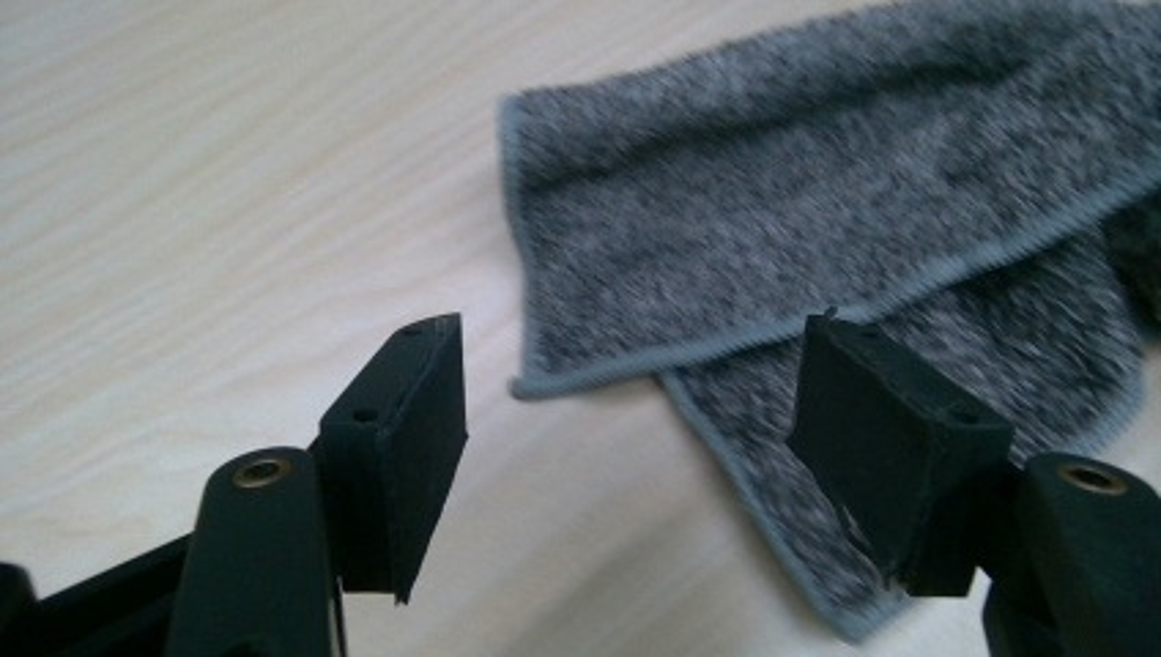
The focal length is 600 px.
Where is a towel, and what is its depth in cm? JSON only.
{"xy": [877, 162], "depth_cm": 18.2}
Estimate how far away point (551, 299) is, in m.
0.18
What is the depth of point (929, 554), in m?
0.07
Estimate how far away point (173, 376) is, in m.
0.18
